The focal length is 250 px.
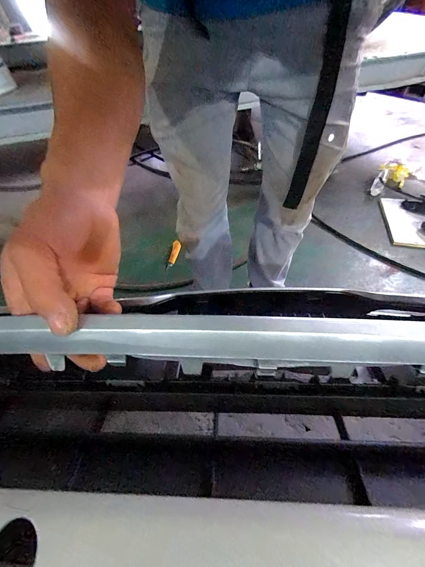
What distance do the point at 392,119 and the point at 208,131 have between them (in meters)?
2.46

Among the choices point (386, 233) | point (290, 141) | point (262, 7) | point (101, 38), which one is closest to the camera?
point (101, 38)

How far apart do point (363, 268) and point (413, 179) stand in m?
0.78

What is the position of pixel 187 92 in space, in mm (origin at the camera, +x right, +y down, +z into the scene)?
(-43, -322, 425)

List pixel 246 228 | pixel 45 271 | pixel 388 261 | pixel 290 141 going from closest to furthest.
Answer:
pixel 45 271 → pixel 290 141 → pixel 388 261 → pixel 246 228

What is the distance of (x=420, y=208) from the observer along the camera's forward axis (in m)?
1.19

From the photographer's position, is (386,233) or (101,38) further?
(386,233)

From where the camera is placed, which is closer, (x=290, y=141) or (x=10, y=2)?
(x=290, y=141)

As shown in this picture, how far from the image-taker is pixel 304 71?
0.39 m

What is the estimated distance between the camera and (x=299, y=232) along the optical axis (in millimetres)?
610

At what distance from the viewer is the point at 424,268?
102.5 centimetres

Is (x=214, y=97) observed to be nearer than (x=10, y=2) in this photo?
Yes

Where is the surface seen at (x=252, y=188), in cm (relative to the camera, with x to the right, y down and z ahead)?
(22.2, -53.0, 140.5)

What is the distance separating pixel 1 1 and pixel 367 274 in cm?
285.8

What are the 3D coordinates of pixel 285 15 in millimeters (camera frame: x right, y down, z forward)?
(104, -381, 359)

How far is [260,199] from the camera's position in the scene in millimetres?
615

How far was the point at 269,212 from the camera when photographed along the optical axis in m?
0.59

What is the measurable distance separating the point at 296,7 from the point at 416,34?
1275 mm

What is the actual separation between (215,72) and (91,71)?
23.1cm

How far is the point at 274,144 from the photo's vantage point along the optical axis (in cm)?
49.9

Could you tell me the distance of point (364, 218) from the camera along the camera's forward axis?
125.8cm

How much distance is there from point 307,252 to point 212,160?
73.7 cm

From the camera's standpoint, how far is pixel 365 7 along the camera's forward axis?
1.182 feet
